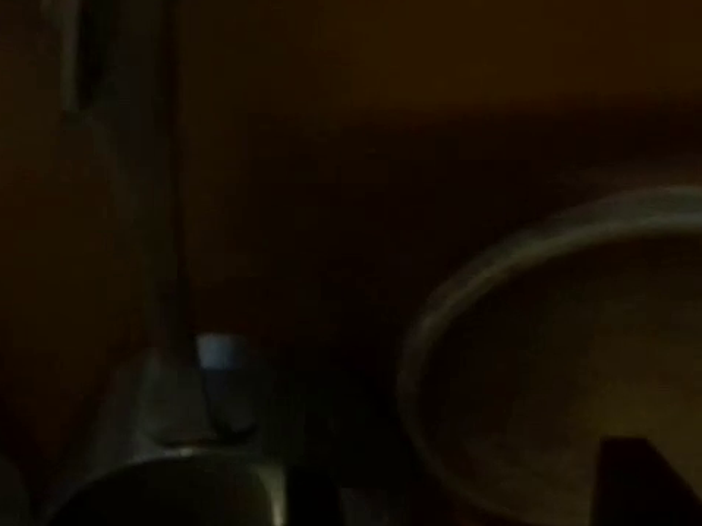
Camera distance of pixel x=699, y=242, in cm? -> roughly 15.8 cm
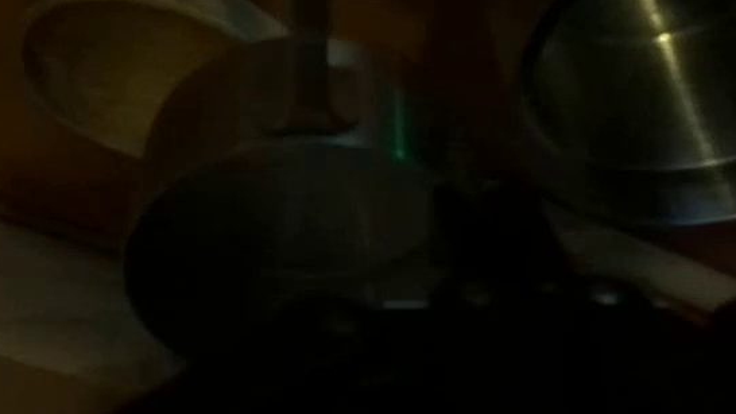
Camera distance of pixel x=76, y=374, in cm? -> roughly 27.3 cm
